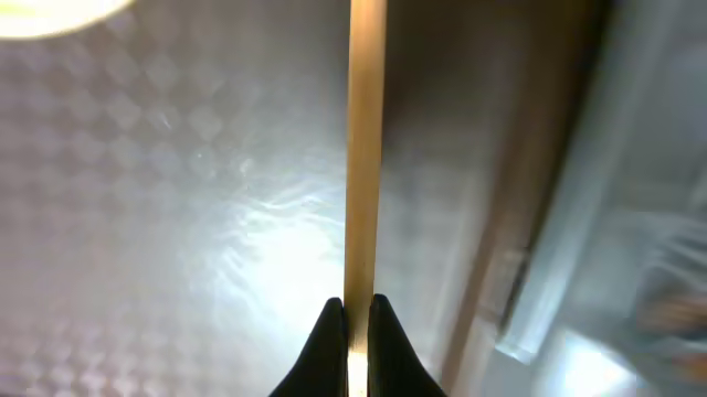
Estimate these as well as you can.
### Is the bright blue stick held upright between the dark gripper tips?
The stick is tan, not blue.

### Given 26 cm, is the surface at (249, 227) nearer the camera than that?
yes

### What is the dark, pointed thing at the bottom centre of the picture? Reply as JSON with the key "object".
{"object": "gripper fingers"}

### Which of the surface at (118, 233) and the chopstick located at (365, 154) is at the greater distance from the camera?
the surface at (118, 233)

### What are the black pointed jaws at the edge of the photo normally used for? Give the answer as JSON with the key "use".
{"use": "gripping and holding objects"}

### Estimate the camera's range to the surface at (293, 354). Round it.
19 cm

